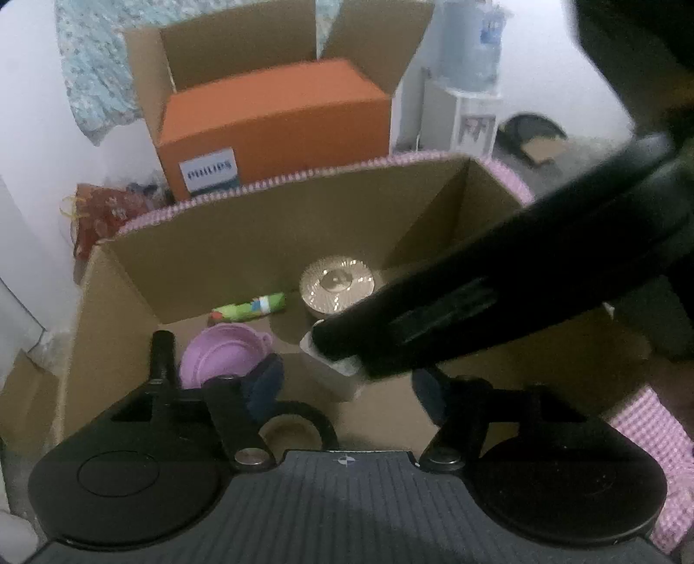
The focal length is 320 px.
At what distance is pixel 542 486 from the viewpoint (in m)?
0.046

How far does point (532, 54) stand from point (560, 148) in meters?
0.512

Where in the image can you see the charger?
(334, 372)

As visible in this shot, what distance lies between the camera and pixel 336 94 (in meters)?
0.498

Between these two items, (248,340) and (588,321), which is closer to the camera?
(588,321)

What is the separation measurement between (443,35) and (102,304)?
1337mm

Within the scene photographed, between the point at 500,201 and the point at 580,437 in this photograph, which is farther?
the point at 500,201

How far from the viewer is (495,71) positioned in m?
0.972

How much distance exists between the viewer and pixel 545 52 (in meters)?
1.114

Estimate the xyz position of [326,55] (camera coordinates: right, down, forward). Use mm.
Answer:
(-57, -602, 695)

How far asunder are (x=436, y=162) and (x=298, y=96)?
1.248 ft

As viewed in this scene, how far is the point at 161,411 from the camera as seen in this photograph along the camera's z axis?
0.076 metres

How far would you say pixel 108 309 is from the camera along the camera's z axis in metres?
0.187

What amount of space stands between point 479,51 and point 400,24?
2.284 ft

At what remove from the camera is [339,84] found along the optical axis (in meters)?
0.518

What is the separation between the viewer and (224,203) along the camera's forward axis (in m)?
0.210

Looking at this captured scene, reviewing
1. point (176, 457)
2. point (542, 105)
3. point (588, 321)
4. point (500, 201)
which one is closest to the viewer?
point (176, 457)

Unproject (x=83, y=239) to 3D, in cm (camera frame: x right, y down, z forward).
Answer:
(-71.7, -12.9, 66.2)
